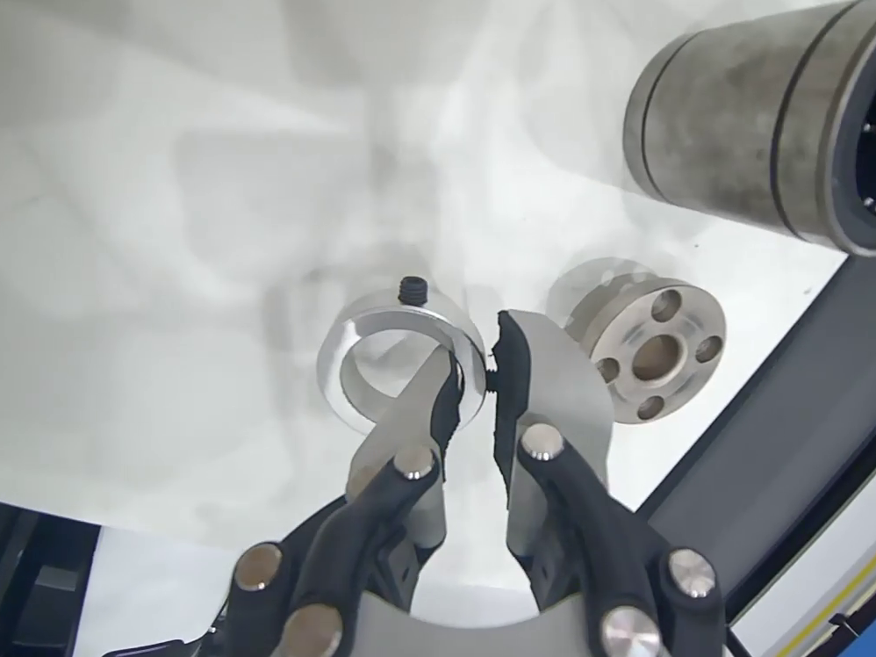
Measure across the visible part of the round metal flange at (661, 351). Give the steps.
Real size ≈ 5.4 cm
Edges: (620, 277), (688, 399)
Size in pixels = sqrt((688 - 620)^2 + (399 - 277)^2) = 140 px
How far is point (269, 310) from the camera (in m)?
0.130
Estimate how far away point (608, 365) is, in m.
0.153
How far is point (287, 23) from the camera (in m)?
0.098
